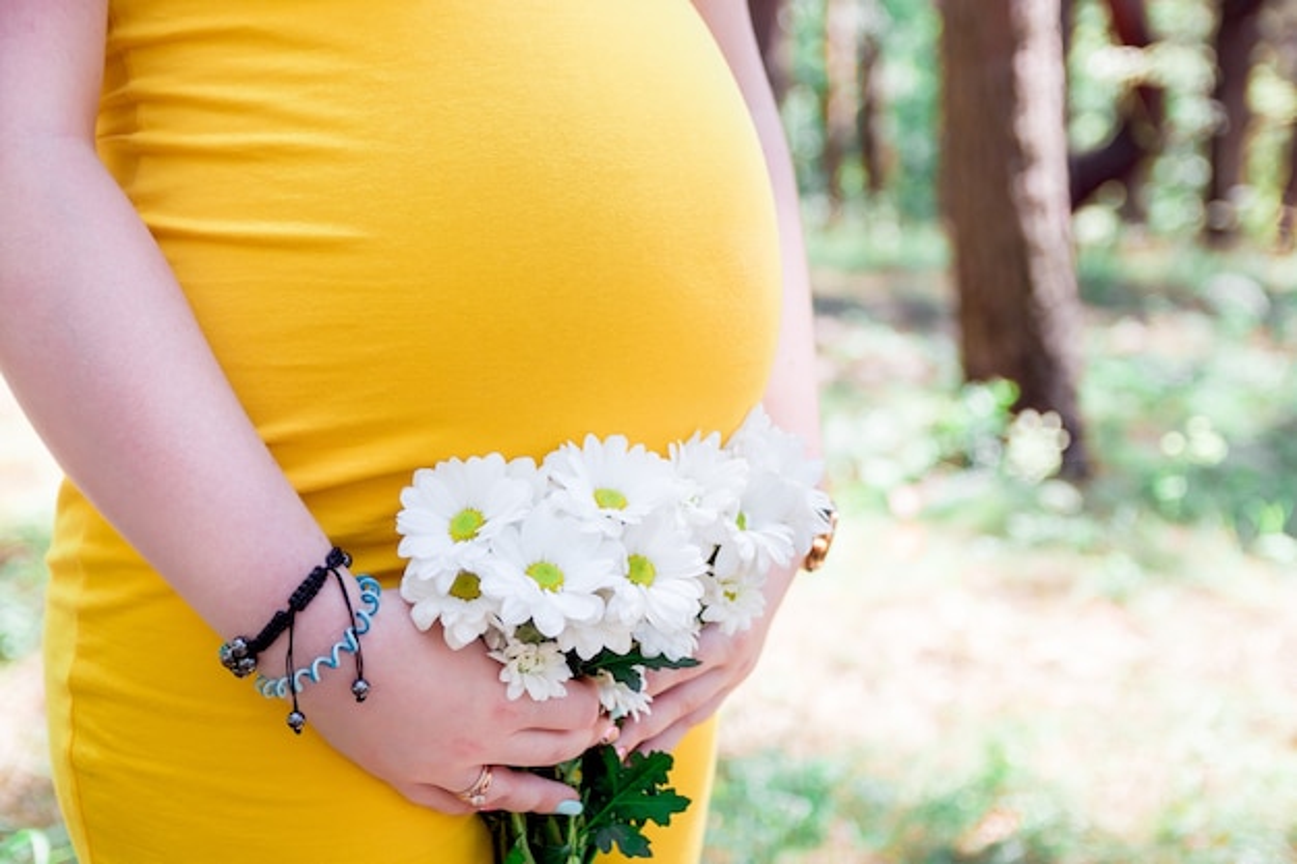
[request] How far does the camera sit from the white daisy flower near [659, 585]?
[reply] 830 mm
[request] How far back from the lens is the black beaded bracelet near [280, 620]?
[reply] 790 mm
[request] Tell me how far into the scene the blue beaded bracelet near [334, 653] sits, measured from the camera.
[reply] 793 mm
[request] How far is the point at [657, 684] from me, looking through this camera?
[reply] 884 mm
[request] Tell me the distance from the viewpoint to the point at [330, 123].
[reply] 824 mm
